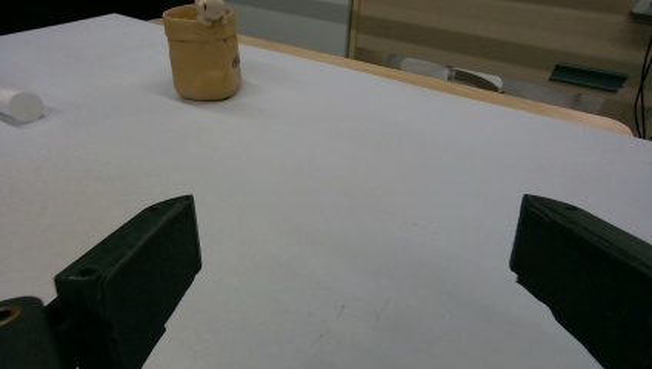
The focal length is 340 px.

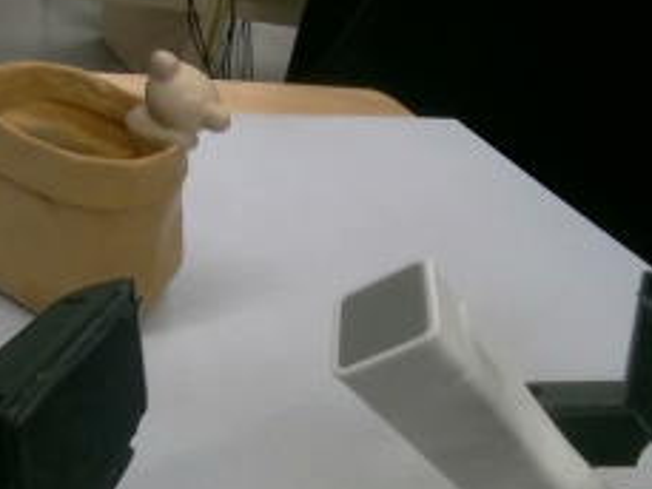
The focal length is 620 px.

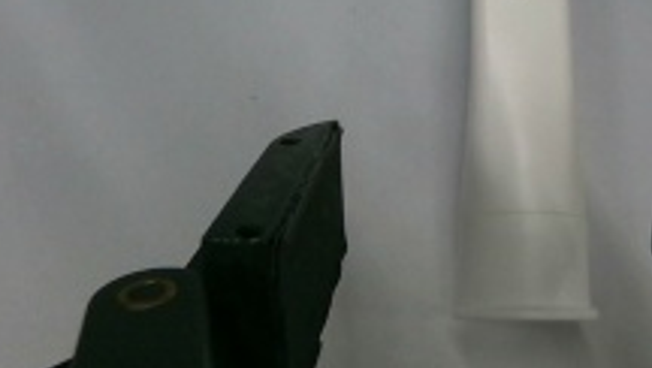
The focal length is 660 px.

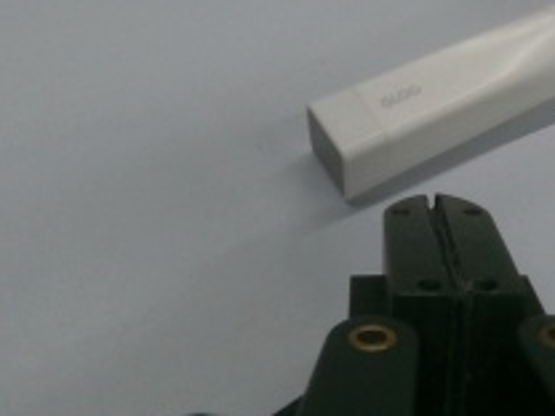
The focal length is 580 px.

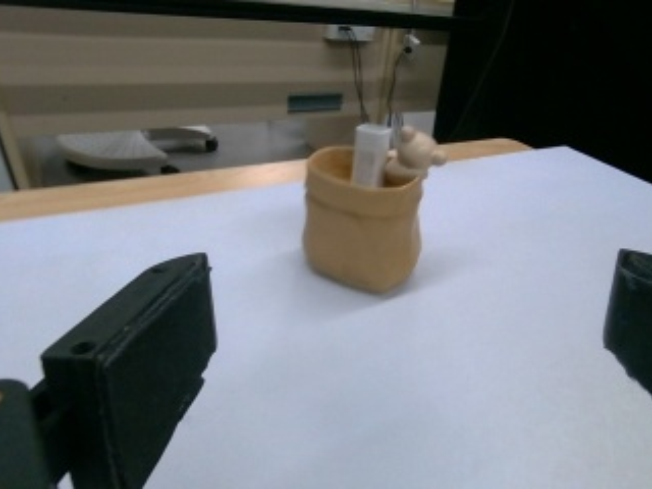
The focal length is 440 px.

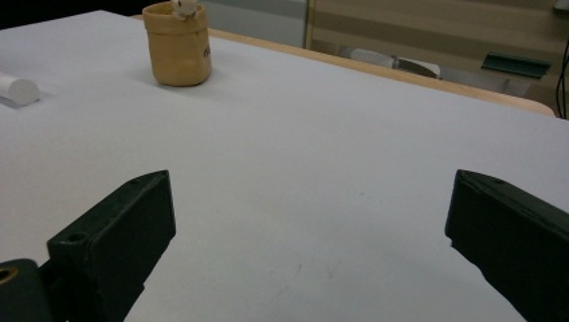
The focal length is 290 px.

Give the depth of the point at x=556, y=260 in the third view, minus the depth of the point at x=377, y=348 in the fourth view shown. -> 4 centimeters
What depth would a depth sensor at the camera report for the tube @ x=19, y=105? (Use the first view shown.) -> 29 centimeters
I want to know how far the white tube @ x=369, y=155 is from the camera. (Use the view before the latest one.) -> 29 centimeters
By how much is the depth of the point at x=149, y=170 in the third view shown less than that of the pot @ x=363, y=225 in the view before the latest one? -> 13 centimeters
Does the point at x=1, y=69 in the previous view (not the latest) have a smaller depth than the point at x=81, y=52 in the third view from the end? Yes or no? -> no
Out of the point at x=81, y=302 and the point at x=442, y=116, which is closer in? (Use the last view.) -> the point at x=81, y=302
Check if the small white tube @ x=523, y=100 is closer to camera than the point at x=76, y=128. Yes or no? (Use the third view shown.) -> yes
